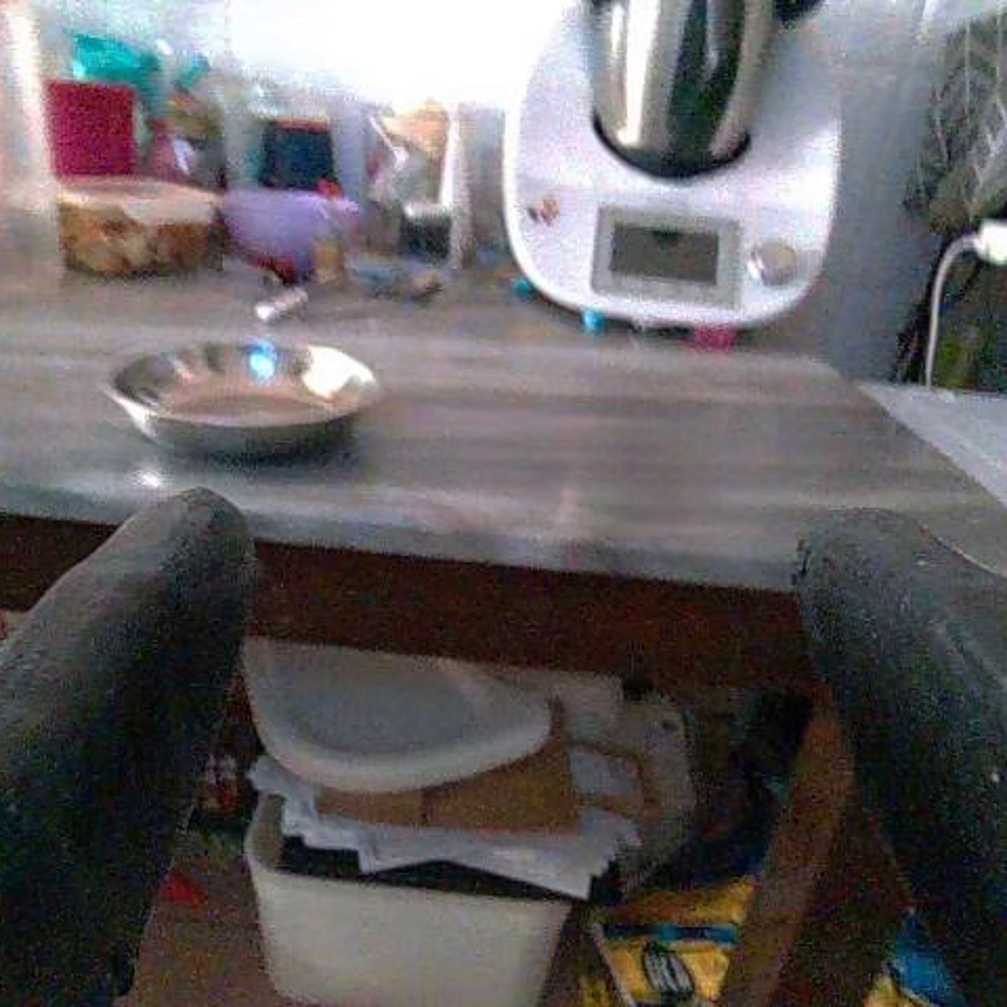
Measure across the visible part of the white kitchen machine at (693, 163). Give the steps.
Actual size ≈ 28.4 cm
Edge pixels: (504, 163), (838, 163)
Apparent size = 838 - 504 = 334 px
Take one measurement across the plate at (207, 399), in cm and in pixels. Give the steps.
Actual size ≈ 12.6 cm
Edge pixels: (114, 399), (376, 399)
Apparent size = 376 - 114 = 262 px
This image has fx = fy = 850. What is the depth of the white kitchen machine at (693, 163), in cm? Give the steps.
Depth = focal length · actual size / apparent size = 850 · 28.4 / 334 = 72.3 cm
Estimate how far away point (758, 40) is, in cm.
68.4
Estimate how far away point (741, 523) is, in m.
0.392
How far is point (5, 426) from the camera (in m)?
0.426
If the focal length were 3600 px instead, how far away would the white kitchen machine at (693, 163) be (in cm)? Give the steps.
Depth = focal length · actual size / apparent size = 3600 · 28.4 / 334 = 306.1 cm
